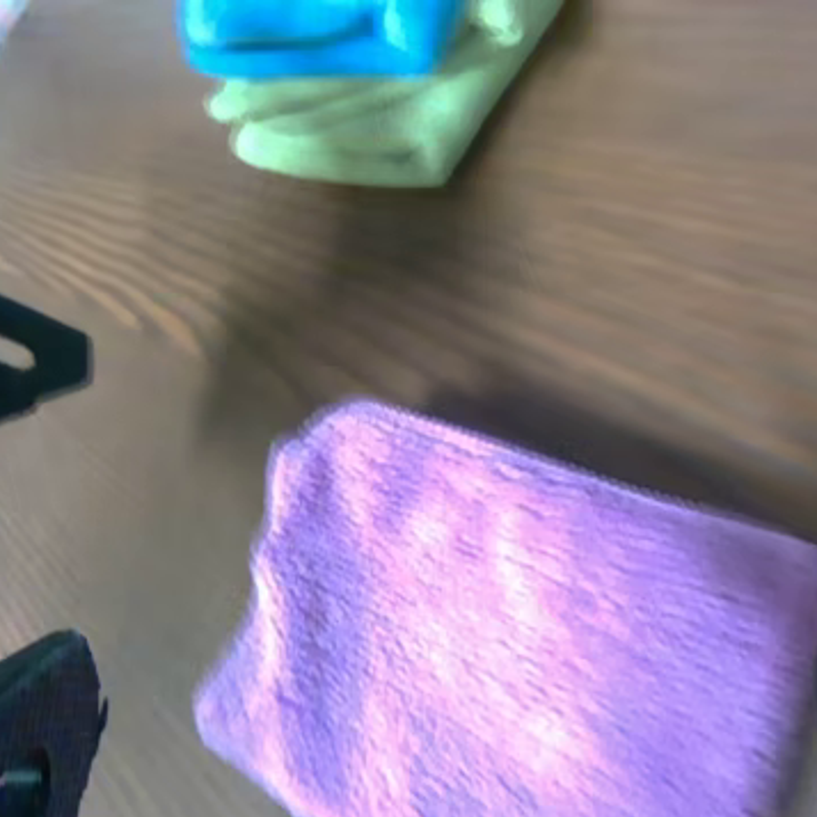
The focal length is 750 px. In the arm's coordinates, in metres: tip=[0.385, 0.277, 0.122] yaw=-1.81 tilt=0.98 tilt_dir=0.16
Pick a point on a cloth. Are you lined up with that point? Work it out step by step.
Cloth: at (525, 651)
Where the gripper would land if lowered straight down: (646, 714)
Offset right in the picture ≈ -0.028 m
Offset up in the picture ≈ 0.016 m
Picture right, in the arm's axes = (cos(yaw), sin(yaw)) = (cos(-1.81), sin(-1.81)) = (-0.237, -0.972)
Picture up, in the arm's axes = (-sin(yaw), cos(yaw)) = (0.972, -0.237)
Move = offset right × picture right + offset up × picture up = -0.028 × (-0.237, -0.972) + 0.016 × (0.972, -0.237) = (0.022, 0.023) m
Goal = tip + move = (0.385, 0.277) + (0.022, 0.023) = (0.407, 0.300) m
Length of the move = √(0.022² + 0.023²) = 0.032 m
Lined up (within 0.02 m)? 0.032 ≥ 0.02, so no
